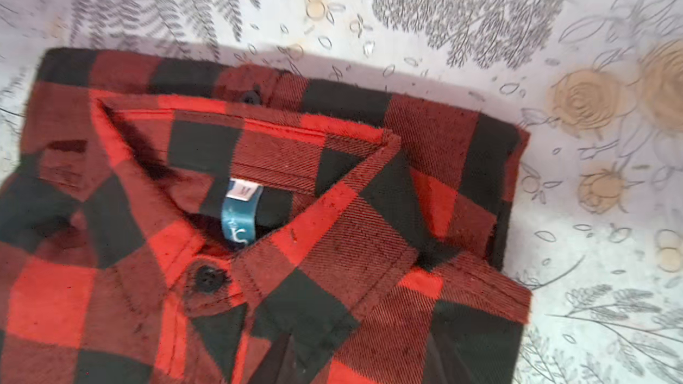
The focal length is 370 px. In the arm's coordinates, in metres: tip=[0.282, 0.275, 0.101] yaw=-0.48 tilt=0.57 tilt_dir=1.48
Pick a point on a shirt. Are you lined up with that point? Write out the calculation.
Shirt: at (240, 270)
Spot straight below the gripper: (388, 288)
Gap right in the picture ≈ -0.060 m
Gap up in the picture ≈ 0.006 m
Picture right, in the arm's axes = (cos(yaw), sin(yaw)) = (cos(-0.48), sin(-0.48)) = (0.887, -0.462)
Picture up, in the arm's axes = (-sin(yaw), cos(yaw)) = (0.462, 0.887)
Move = gap right × picture right + gap up × picture up = -0.060 × (0.887, -0.462) + 0.006 × (0.462, 0.887) = (-0.050, 0.033) m
Goal = tip + move = (0.282, 0.275) + (-0.050, 0.033) = (0.232, 0.308) m
Length of the move = √((-0.050)² + 0.033²) = 0.060 m
Lined up (within 0.02 m)? 0.060 ≥ 0.02, so no
